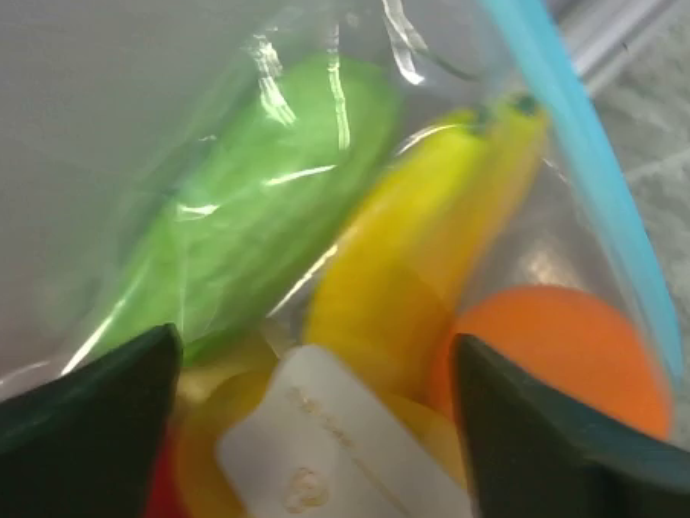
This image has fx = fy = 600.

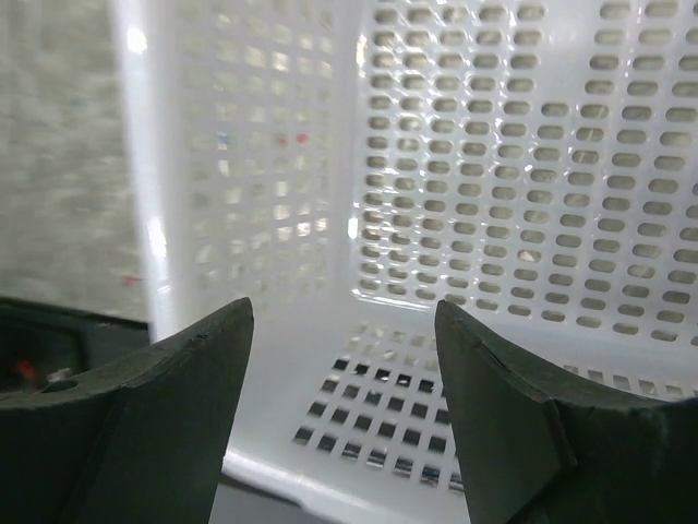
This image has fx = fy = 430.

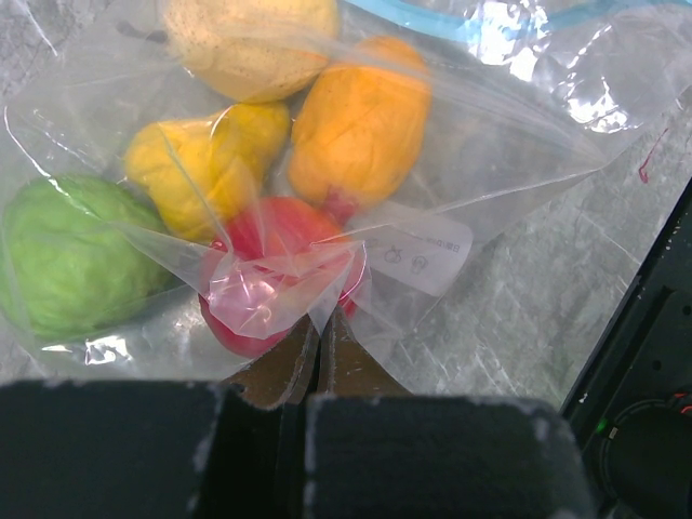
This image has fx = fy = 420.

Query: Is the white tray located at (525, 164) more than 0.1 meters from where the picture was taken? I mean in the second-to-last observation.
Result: Yes.
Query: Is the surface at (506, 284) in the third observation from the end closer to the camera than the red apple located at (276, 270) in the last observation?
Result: No.
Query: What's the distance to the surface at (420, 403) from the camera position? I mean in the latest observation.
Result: ~0.033 meters.
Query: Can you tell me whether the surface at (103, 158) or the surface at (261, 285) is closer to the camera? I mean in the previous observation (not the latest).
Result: The surface at (261, 285).
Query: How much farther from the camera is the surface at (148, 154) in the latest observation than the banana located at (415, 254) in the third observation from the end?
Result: 0.049 meters.
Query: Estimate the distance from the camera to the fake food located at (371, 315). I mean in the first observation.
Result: ~0.142 meters.
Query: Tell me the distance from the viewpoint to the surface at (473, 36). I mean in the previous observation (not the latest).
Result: ~0.191 meters.
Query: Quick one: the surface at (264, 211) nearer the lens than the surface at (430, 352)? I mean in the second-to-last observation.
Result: Yes.
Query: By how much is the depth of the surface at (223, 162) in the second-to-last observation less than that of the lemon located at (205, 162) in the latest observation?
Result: 0.031 meters.
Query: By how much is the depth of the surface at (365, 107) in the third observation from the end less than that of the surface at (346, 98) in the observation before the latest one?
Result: 0.068 meters.
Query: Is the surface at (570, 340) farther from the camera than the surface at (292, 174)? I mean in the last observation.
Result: Yes.
